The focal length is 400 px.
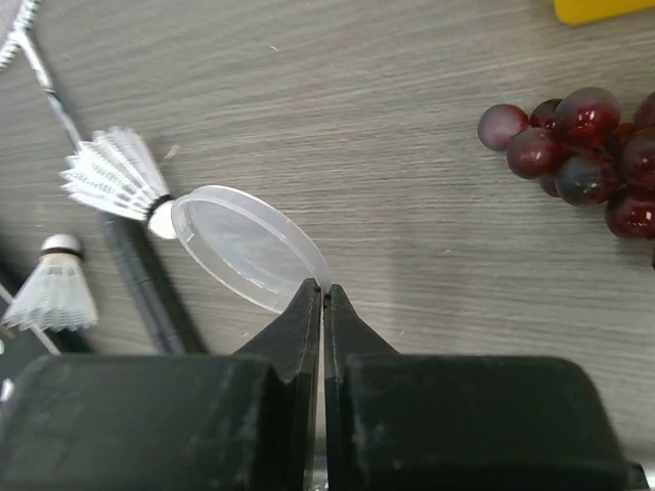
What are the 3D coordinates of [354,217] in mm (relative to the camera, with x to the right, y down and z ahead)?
(14, -16, 225)

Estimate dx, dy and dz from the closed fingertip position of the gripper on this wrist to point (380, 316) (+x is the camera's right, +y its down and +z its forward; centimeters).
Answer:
(3.0, 2.1, 6.7)

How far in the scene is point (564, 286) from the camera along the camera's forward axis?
0.175 m

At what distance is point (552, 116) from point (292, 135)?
143 mm

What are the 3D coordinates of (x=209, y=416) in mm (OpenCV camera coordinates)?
(-9, 14, 31)

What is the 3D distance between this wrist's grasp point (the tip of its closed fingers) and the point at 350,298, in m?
0.078

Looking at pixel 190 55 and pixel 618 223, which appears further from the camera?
pixel 190 55

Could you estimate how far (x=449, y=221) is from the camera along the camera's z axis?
0.200m

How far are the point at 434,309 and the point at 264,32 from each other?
0.203 m

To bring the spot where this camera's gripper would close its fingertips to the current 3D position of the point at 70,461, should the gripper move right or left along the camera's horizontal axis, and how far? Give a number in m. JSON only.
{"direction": "left", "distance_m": 0.016}

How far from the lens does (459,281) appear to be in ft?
0.647

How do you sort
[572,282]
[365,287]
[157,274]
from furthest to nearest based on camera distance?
[157,274] > [365,287] > [572,282]

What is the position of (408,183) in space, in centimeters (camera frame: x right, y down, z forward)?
(4.2, -3.2, 21.0)

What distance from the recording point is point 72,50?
1.197 ft

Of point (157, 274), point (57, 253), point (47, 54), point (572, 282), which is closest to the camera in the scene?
point (572, 282)

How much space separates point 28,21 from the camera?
39.4cm

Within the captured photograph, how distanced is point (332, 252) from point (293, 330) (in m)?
0.136

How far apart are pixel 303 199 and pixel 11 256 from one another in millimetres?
361

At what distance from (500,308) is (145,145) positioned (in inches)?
10.09

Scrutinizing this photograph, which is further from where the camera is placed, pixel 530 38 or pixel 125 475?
pixel 530 38

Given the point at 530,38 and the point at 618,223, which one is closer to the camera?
the point at 618,223

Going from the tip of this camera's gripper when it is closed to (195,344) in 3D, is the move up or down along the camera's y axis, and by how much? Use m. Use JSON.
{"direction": "down", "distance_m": 0.050}

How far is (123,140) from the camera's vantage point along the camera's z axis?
10.63 inches

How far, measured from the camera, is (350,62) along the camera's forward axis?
8.97 inches

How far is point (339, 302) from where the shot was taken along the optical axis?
120 millimetres

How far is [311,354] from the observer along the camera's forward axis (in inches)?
3.30

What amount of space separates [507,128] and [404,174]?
59mm
